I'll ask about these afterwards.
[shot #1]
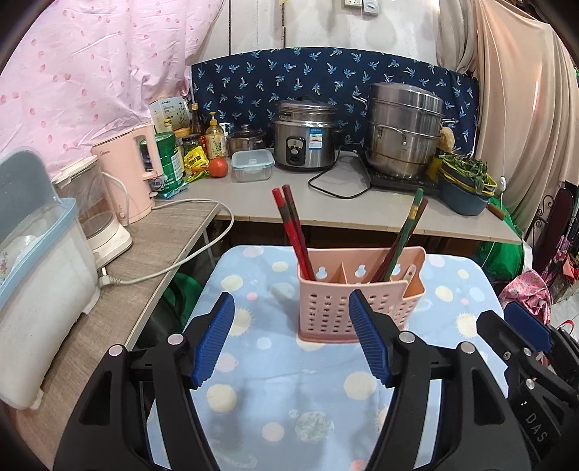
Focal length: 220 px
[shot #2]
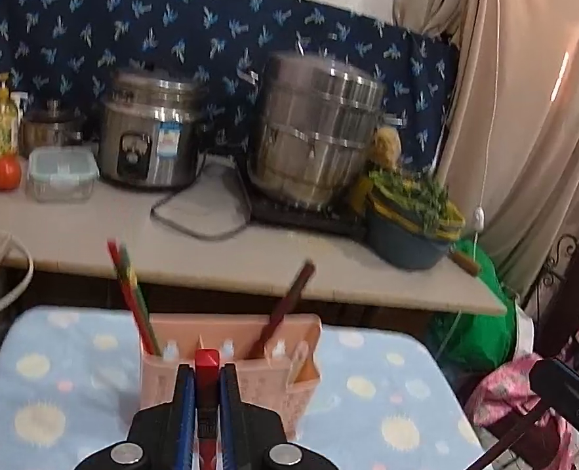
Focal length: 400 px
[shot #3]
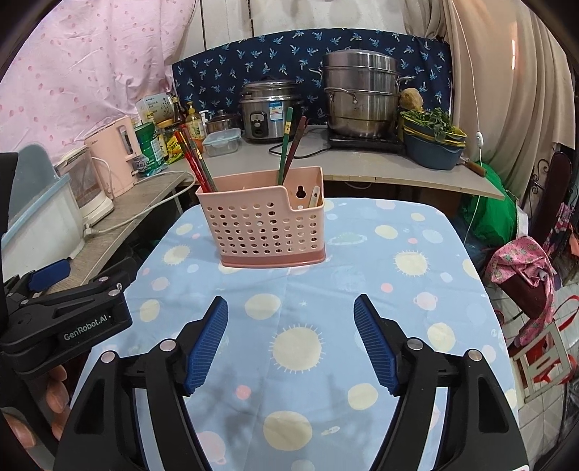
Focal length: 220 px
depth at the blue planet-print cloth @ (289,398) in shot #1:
10 inches
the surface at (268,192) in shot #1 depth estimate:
27 inches
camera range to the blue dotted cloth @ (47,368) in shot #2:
16 inches
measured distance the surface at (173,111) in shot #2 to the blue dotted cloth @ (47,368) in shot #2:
23 inches
